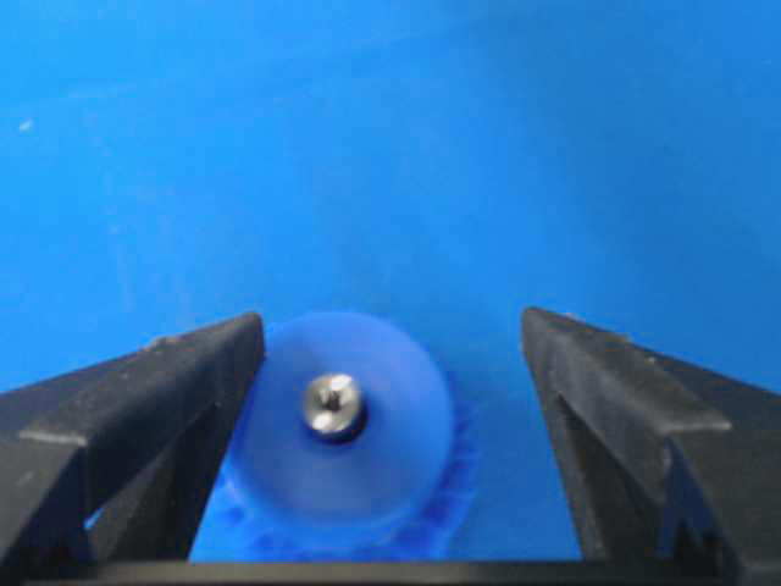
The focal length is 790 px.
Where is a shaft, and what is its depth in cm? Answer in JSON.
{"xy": [332, 407], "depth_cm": 15.6}
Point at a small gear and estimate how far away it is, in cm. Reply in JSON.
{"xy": [339, 431], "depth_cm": 15.4}
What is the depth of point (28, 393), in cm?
11.3
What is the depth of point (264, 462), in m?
0.153
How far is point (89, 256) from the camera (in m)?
0.246
